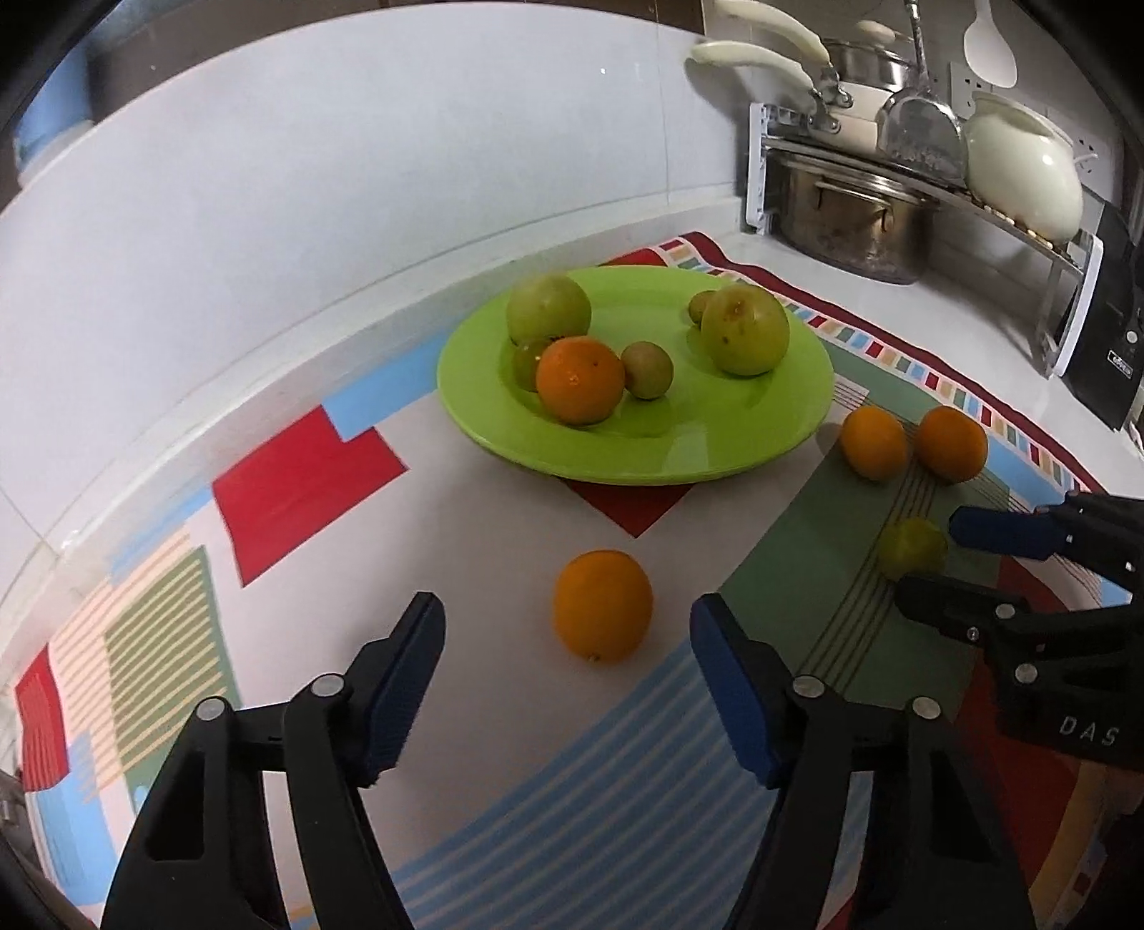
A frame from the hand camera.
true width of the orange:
3.0 centimetres
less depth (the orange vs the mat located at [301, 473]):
the orange
